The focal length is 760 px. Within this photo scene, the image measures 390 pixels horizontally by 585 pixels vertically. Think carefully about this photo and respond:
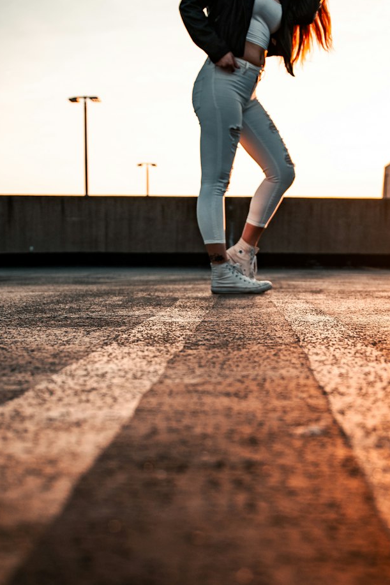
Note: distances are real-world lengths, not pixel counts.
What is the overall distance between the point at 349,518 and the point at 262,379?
1041 millimetres

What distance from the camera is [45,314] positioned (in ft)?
13.5

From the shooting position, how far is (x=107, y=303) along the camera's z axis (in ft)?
15.8

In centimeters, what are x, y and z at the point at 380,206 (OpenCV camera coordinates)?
(416, -193, 1694)

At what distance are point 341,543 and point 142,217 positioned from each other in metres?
15.9

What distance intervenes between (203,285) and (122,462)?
18.1 ft

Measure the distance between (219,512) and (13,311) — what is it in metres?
3.38

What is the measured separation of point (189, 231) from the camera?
16.6 metres

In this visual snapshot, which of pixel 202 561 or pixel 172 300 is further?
pixel 172 300

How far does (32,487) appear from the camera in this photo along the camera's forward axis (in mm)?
1224

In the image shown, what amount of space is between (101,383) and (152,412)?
390 millimetres

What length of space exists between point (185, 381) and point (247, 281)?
11.1 ft

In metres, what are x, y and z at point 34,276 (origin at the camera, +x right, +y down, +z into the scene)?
(-2.09, -0.21, 9.92)

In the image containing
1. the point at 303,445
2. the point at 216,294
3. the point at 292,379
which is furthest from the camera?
the point at 216,294

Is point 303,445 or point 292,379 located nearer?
point 303,445

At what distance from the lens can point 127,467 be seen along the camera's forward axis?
1321 millimetres

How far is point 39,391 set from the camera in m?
1.97

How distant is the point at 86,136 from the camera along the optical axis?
32.8 m

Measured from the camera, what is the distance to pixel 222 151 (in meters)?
5.44

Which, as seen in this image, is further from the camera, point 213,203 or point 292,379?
point 213,203

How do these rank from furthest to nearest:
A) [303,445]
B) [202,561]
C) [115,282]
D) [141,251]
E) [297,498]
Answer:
[141,251] > [115,282] > [303,445] > [297,498] > [202,561]

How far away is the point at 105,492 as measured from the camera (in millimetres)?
1200

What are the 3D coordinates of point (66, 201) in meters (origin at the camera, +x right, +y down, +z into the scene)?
(-2.83, -1.99, 16.63)
